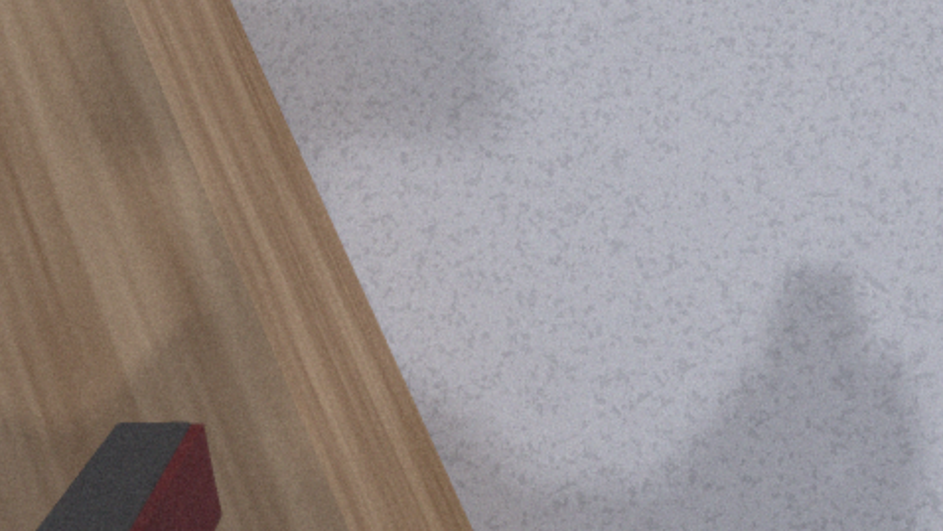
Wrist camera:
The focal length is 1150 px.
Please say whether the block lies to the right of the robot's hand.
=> Nope.
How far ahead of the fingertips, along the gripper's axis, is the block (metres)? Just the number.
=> 0.054
